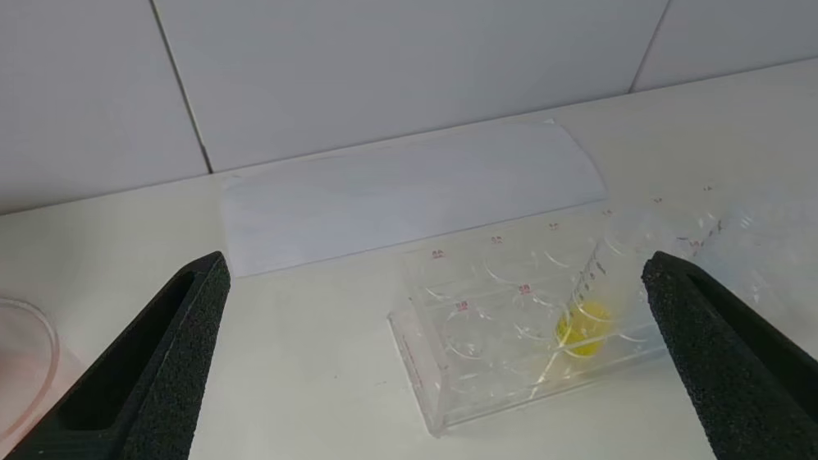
Longest visible extent of the white paper sheet at pixel (328, 208)?
Answer:
30.4 centimeters.
